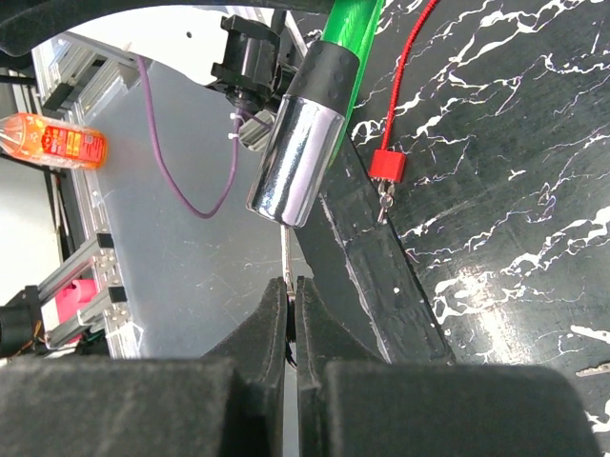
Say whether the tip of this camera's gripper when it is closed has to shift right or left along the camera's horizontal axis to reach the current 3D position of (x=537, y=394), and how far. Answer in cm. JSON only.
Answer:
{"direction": "right", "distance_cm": 2.3}

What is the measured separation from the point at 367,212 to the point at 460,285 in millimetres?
130

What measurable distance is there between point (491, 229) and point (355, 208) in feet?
0.500

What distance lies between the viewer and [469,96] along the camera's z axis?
0.423m

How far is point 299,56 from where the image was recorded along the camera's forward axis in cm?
54.6

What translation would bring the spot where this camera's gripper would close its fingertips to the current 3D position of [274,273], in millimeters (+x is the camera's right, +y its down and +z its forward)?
(-37, 40, 402)

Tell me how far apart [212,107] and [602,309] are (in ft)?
1.811

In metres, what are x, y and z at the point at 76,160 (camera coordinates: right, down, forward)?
(-0.420, -0.125, 0.749)

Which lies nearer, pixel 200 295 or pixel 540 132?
pixel 540 132

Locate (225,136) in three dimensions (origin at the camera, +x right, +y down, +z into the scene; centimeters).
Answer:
(-11.9, -13.7, 61.7)

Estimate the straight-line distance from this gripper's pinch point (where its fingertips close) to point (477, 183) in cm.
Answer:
32.6

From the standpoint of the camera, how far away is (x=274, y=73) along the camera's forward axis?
0.448m

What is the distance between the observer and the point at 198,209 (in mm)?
641

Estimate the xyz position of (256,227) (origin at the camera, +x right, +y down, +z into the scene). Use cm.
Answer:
(-6.7, -0.2, 57.3)

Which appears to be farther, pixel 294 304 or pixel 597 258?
pixel 597 258

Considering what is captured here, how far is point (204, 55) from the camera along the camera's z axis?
0.410 m

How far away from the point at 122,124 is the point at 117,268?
27.3 centimetres

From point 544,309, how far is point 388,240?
0.542ft

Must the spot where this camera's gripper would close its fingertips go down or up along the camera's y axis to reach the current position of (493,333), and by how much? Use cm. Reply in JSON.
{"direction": "down", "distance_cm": 8.1}

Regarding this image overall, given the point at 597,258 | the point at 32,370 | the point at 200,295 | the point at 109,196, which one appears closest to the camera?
the point at 32,370

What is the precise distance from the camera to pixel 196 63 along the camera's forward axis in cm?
41.0

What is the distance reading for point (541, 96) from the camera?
387mm

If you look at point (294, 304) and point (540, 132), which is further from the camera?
point (540, 132)

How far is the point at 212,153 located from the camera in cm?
63.1

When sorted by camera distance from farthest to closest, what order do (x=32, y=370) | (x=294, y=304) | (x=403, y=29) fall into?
1. (x=403, y=29)
2. (x=294, y=304)
3. (x=32, y=370)

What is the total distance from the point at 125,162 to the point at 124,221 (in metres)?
0.110

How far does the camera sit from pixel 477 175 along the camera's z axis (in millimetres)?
415
